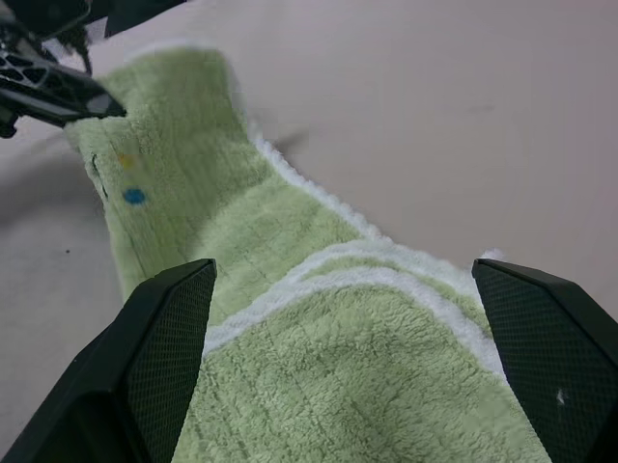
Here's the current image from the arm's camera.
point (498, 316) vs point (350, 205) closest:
point (498, 316)
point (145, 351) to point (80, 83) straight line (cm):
19.4
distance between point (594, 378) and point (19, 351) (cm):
24.4
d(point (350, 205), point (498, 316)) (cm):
13.4
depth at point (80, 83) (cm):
20.1
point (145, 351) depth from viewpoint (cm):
6.1
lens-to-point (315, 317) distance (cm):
14.8
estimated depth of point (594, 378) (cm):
6.0
